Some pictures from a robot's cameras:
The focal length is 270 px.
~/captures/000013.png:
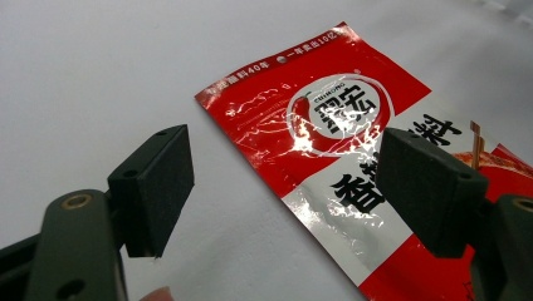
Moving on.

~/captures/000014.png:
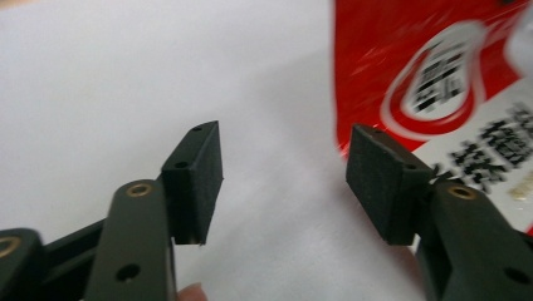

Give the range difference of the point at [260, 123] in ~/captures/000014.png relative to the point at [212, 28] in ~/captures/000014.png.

-2.6 in.

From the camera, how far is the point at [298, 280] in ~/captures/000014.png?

5.2 in.

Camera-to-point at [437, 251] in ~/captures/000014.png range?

2.8 in.

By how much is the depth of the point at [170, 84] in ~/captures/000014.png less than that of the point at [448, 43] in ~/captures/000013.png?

2.2 in.

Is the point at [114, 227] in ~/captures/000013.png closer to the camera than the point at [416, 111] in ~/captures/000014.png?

Yep.

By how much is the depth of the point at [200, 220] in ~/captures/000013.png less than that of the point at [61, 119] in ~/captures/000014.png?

1.1 in.

